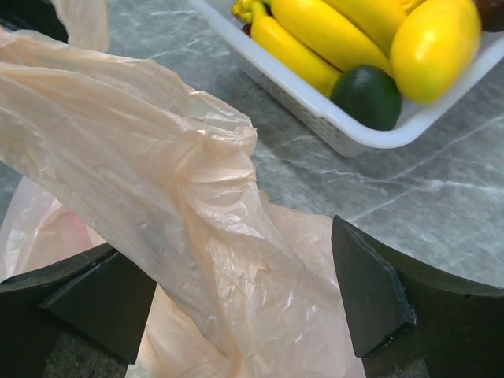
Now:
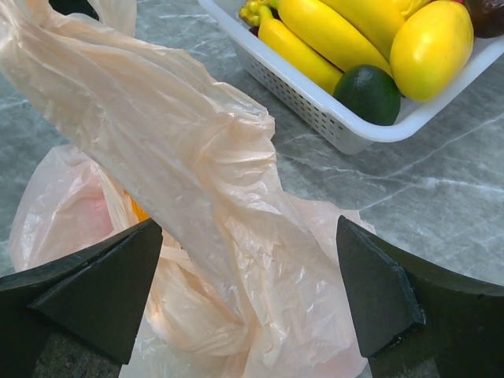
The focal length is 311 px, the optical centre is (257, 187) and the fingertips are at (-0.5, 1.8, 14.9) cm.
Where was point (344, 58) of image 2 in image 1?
[342, 57]
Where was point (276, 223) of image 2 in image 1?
[259, 246]
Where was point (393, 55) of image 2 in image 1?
[393, 54]
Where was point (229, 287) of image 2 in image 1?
[208, 317]
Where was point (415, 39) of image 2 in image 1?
[417, 38]
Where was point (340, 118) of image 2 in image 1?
[336, 123]
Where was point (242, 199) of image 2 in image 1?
[220, 221]
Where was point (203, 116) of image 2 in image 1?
[172, 134]
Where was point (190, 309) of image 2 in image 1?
[175, 333]
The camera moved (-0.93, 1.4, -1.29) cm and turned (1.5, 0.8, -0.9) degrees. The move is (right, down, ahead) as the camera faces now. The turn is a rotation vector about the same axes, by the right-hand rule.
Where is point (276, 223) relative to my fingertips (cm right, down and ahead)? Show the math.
Match in image 1: (259, 246)
Lens distortion: small
Corrected for the turn = (259, 246) rotated by (-1.5, -0.8, 0.9) degrees = (254, 254)
Disparity in y = 254 − 223 = 31 px
Pixels from centre = 254 − 187 = 67 px
Depth = (focal length × move down − pixels from centre × move ahead) ÷ disparity = (311 × 1.4 − 67 × (-1.29)) ÷ 31 = (435.4 − (-86.43)) ÷ 31 = 521.83 ÷ 31 = 16.8 cm
Right of the camera = (x − centre x) × depth ÷ focal length = (276 − 257) × 16.8 ÷ 311 = 1.0 cm
Down from the camera = (y − centre y) × depth ÷ focal length = (223 − 187) × 16.8 ÷ 311 = 1.9 cm
From the fingertips = (right, down, depth) − fingertips = (1.0, 1.9, 16.8) − (-0.5, 1.8, 14.9) = (1.5, 0.1, 1.9) cm
Between the fingers? maybe
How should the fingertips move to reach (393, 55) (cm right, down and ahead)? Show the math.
Match in image 1: (393, 54)
Lens distortion: small
Corrected for the turn = (393, 54) rotated by (-1.5, -0.8, 0.9) degrees = (388, 66)
Disparity in y = 66 − 55 = 11 px
Pixels from centre = 66 − 187 = -121 px
Depth = (focal length × move down − pixels from centre × move ahead) ÷ disparity = (311 × 1.4 − (-121) × (-1.29)) ÷ 11 = (435.4 − 156.09) ÷ 11 = 279.31 ÷ 11 = 25.4 cm
Right of the camera ≈ 11.2 cm
Down from the camera ≈ -10.9 cm
From the fingertips = (right, down, depth) − fingertips = (11.2, -10.9, 25.4) − (-0.5, 1.8, 14.9) = (11.7, -12.7, 10.5) cm
Between the fingers? no
